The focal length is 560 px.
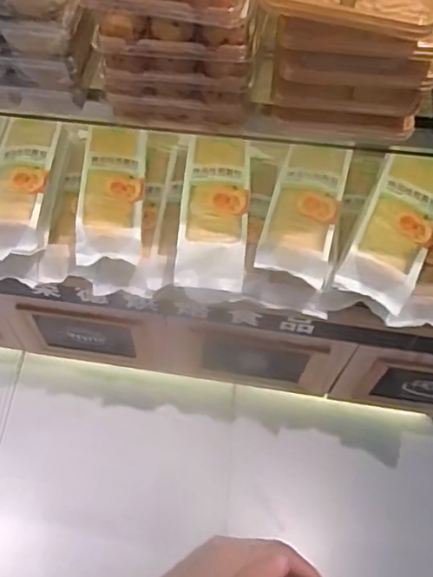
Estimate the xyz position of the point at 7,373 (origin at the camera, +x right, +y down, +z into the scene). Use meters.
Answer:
(-0.593, 0.240, 1.527)

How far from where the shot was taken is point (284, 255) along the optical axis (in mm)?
971

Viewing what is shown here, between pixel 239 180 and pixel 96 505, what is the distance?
0.97 m

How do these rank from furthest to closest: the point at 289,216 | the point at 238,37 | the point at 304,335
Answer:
the point at 304,335 → the point at 289,216 → the point at 238,37

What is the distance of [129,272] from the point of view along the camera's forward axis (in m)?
1.02

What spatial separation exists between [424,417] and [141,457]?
75.0cm

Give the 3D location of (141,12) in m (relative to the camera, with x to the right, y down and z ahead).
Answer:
(-0.088, -0.320, 0.633)

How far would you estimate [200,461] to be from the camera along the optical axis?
1.51 m

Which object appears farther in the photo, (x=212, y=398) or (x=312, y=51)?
(x=212, y=398)

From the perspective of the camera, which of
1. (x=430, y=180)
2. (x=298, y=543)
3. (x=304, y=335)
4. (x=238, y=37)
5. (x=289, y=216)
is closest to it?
(x=238, y=37)

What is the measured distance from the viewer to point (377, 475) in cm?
151.3

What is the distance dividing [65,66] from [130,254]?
354mm

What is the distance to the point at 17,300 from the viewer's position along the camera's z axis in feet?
4.05

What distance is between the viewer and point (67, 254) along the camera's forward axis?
101.2 centimetres

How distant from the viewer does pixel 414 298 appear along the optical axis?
40.25 inches

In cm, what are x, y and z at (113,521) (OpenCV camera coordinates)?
(-27.7, 61.2, 147.4)

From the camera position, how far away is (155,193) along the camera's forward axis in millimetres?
1090

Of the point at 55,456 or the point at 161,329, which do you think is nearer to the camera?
the point at 161,329

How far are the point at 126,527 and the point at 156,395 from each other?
0.35 meters

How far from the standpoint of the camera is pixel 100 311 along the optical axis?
1.27 metres

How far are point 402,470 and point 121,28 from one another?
4.235ft

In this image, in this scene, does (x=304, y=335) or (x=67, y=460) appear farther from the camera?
(x=67, y=460)

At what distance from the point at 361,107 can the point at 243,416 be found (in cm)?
96.6
